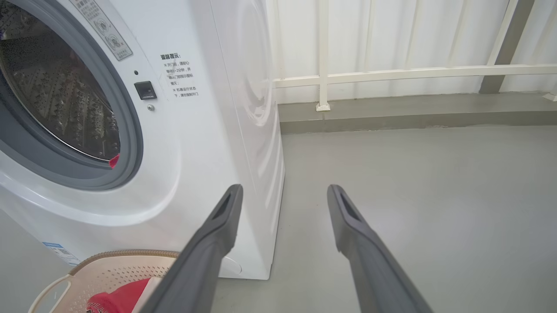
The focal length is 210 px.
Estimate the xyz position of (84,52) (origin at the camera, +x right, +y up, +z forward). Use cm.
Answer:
(-22.3, 14.1, 23.4)

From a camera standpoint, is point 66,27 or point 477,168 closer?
point 66,27

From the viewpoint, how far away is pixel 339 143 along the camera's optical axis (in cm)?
97.7

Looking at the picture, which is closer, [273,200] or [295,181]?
[273,200]

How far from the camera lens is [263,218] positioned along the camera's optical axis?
449 mm

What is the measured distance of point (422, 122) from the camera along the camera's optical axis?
0.98 m

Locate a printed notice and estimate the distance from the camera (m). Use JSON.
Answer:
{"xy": [180, 74], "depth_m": 0.224}

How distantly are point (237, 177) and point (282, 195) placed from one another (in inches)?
17.71

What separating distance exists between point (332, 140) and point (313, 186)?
33.9cm

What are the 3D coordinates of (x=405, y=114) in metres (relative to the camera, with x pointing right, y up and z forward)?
(0.593, 0.280, 0.982)

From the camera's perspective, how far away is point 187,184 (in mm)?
320

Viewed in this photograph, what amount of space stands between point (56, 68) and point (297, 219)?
2.502 feet

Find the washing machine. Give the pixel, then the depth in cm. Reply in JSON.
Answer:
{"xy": [209, 143], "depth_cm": 27.2}

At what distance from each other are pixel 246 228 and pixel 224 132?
0.18 metres

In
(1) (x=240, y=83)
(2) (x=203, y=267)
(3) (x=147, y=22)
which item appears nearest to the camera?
(2) (x=203, y=267)

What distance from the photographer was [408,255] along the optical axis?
520 mm

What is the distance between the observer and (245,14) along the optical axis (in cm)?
33.6

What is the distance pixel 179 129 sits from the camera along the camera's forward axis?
266 millimetres

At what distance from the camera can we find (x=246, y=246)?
0.41 m
